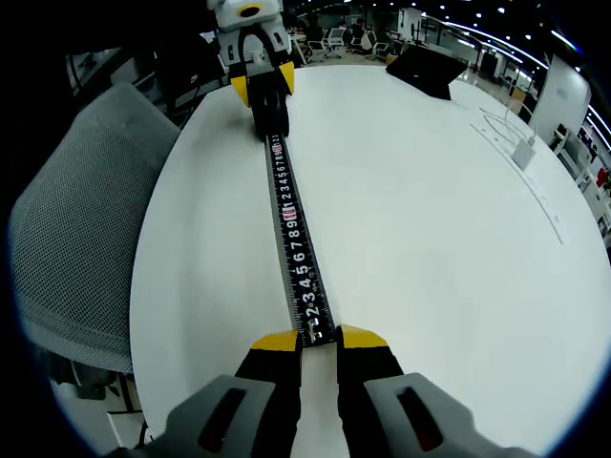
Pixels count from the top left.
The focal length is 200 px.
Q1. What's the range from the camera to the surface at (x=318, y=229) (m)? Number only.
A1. 0.169

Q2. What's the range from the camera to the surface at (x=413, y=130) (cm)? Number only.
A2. 24.9

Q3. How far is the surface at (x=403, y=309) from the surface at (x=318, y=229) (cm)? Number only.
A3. 9.4

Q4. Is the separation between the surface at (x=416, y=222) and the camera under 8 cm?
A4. No

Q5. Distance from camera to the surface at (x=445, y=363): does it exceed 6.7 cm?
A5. Yes

